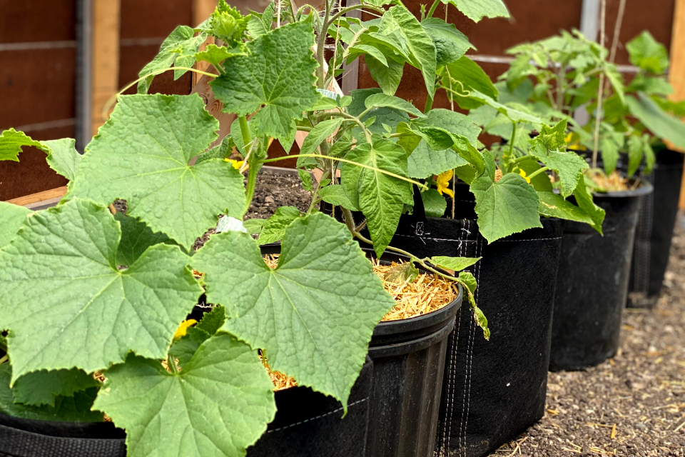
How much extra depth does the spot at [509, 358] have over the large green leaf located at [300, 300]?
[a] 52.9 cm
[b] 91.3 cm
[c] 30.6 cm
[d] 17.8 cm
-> c
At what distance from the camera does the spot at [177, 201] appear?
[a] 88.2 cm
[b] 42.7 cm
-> a
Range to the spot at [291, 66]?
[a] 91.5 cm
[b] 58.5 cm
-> a
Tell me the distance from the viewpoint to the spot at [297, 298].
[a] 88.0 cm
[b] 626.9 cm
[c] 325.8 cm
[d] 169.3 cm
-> a
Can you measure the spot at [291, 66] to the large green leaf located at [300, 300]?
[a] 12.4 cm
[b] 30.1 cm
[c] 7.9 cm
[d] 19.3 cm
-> d
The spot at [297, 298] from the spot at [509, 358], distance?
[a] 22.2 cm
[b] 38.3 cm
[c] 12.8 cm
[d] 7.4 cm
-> b
